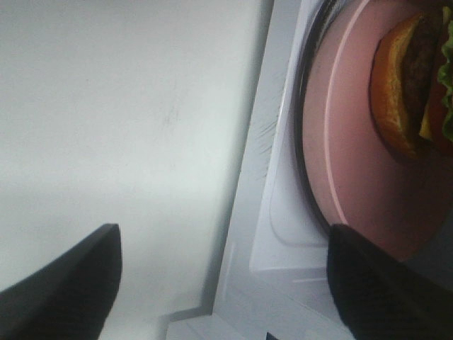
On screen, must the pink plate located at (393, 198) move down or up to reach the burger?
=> up
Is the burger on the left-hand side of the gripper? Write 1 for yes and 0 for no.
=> 0
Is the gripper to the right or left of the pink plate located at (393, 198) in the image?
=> left
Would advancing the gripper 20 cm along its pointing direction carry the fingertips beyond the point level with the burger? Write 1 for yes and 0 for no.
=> 1
